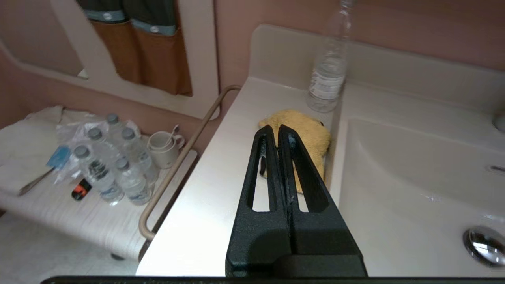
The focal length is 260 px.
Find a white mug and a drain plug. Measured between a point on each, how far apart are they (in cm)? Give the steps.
White mug: pixel (165, 144), depth: about 91.9 cm
Drain plug: pixel (483, 240), depth: about 41.2 cm
Gap across the image: about 69.7 cm
Depth gap = 91.9 - 41.2 = 50.7 cm
Straight-line distance = sqrt(gap across the image^2 + depth gap^2) = sqrt(69.7^2 + 50.7^2) = 86.2 cm
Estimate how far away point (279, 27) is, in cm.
54.0
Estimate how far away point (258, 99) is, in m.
0.582
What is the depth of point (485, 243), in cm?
40.9
